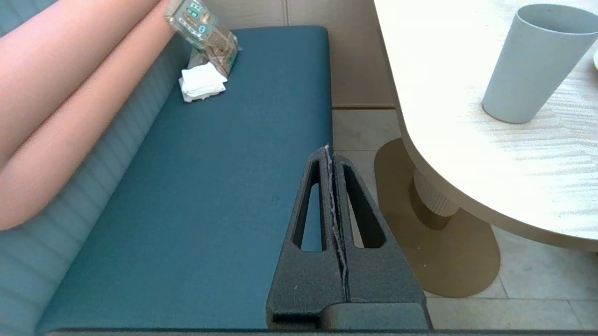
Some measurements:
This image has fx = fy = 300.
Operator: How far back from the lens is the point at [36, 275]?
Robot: 23.7 in
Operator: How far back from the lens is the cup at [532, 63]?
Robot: 12.1 in
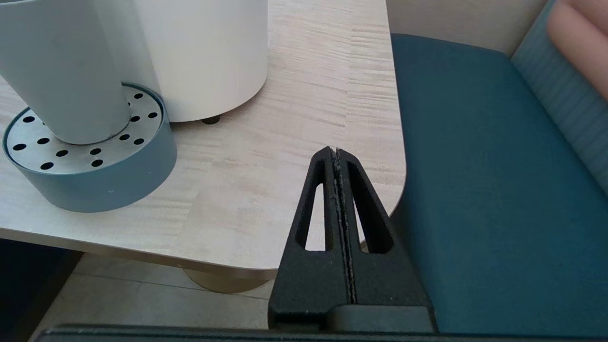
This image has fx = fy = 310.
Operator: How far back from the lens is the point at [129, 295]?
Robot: 37.2 in
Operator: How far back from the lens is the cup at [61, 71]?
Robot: 7.7 in
